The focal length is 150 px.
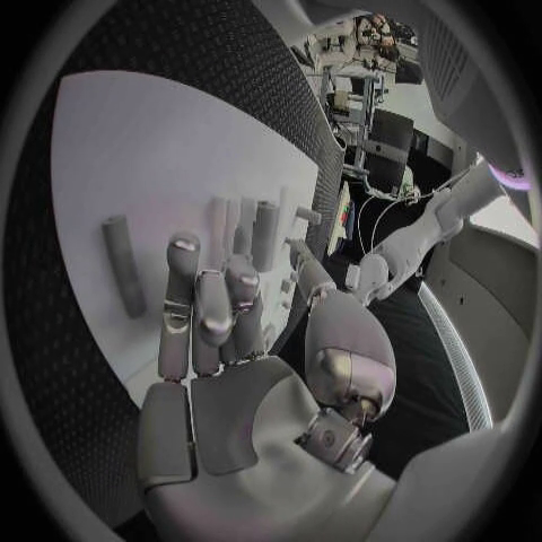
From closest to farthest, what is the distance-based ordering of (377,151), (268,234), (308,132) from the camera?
(268,234), (308,132), (377,151)

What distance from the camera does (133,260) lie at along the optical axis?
75 millimetres

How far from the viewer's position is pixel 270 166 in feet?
0.533

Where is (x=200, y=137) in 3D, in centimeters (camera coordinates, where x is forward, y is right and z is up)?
(8.7, -4.8, 7.7)

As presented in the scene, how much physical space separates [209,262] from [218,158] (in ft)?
0.239

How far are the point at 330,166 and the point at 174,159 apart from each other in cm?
43.5

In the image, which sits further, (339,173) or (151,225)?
(339,173)

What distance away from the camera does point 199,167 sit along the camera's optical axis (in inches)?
3.78

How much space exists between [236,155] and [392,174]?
4.242ft

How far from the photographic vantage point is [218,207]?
123 mm

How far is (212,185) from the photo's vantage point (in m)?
0.111

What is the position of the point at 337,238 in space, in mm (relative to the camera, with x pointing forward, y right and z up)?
(1530, 758, 275)

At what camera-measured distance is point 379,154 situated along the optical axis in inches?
31.33

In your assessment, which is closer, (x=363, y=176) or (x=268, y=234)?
(x=268, y=234)

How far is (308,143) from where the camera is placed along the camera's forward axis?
23.3 centimetres

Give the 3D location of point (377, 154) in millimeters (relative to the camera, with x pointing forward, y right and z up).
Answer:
(806, 804, 678)

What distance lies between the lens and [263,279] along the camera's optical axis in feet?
0.759

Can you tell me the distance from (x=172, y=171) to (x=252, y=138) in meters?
0.084

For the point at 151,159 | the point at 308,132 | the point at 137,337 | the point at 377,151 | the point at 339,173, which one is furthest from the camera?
the point at 377,151

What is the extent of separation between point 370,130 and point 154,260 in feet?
4.638

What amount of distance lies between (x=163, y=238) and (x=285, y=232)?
18.4 centimetres

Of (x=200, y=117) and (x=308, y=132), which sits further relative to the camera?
(x=308, y=132)

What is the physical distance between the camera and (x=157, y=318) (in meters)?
0.102
